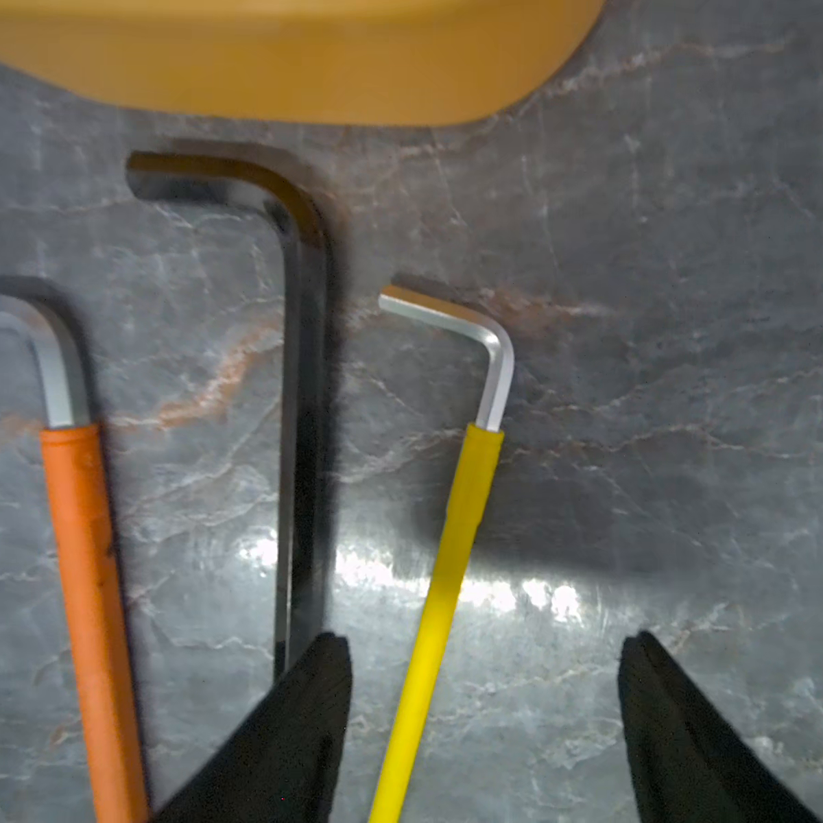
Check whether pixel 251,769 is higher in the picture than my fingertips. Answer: no
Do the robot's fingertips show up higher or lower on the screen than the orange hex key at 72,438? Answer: lower
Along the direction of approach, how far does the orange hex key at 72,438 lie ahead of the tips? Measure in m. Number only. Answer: 0.038
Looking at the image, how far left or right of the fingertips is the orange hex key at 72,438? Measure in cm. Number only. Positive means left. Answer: 10.3
